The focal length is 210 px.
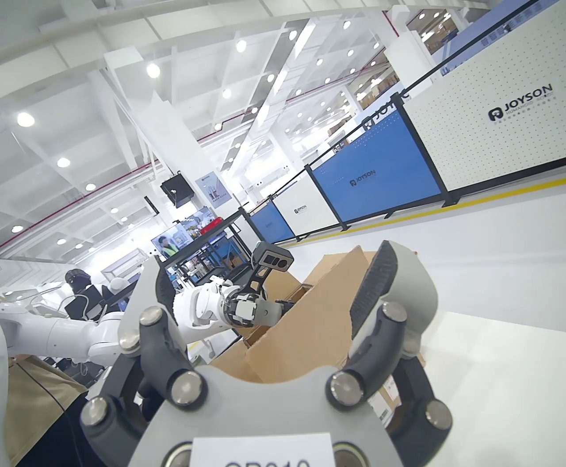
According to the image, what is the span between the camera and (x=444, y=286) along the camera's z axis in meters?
1.303

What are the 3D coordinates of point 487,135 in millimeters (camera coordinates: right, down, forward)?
(1688, -764, 1641)

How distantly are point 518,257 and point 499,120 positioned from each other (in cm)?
113.2

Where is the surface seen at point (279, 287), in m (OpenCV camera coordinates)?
(-0.005, 0.174, 0.640)

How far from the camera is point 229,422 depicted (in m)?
0.055

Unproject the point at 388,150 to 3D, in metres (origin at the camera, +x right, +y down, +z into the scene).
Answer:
(1.172, -0.862, 2.318)

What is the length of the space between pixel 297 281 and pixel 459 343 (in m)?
0.391

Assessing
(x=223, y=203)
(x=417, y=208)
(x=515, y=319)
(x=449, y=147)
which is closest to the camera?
(x=515, y=319)

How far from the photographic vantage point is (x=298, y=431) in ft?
0.174

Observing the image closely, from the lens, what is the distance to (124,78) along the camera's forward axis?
10.202ft

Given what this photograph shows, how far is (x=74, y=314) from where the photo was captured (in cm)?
119.4

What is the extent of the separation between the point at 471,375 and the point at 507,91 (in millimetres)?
2113

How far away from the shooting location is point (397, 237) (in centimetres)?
219.2

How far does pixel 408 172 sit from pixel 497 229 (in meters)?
1.074

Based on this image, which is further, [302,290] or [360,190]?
[360,190]

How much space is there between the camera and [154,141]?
329.7 centimetres

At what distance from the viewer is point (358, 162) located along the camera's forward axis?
8.712ft

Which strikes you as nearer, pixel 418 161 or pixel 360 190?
pixel 418 161

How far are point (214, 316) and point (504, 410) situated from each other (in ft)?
1.582

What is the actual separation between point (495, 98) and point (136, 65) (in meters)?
4.496

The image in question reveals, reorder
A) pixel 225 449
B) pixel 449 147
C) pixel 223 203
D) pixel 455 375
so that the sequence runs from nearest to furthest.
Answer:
pixel 225 449 → pixel 455 375 → pixel 449 147 → pixel 223 203

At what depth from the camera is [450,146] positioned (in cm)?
188.2

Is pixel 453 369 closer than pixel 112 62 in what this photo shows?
Yes
